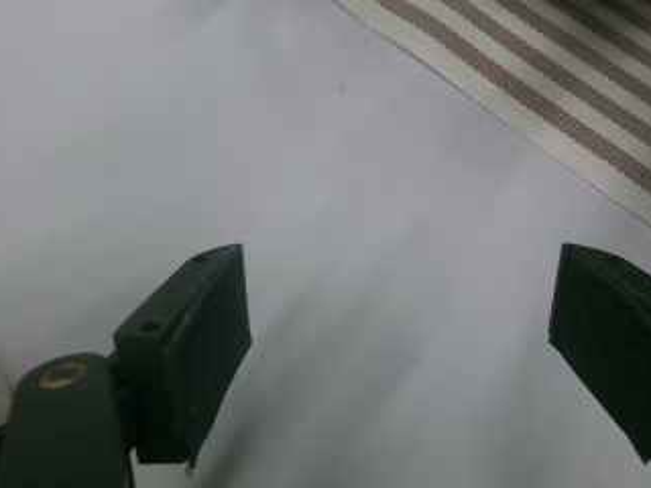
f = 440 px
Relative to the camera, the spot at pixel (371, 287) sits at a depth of 0.140 metres.
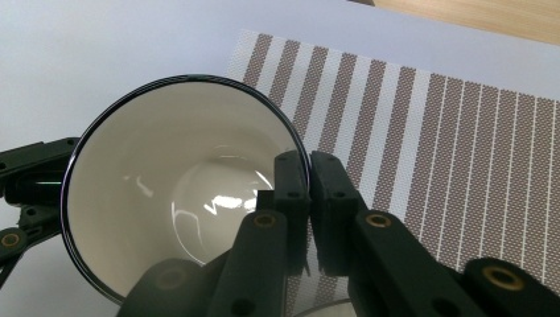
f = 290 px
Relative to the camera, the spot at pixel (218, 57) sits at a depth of 0.225 metres.
